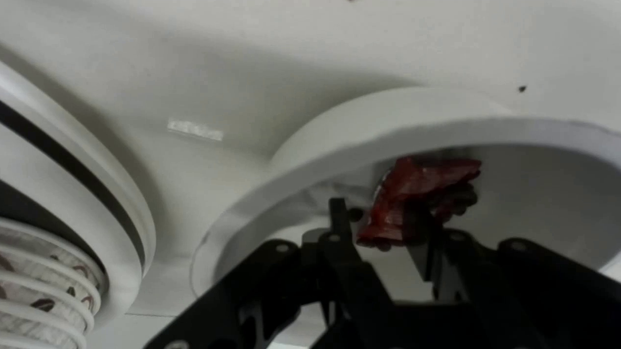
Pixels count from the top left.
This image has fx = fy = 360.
Q1. Work out how far the crumpled dark-red wrapper located at (x=402, y=194) is from the camera's viewpoint.
A1. 15 cm

Q2. distance camera the surface at (x=46, y=201)
A2. 11 cm

Q3. How far is the surface at (x=139, y=256) from where the picture was taken?
A3. 16 cm

Q4. What depth does the camera see the surface at (x=402, y=35) at?
A4. 11 cm

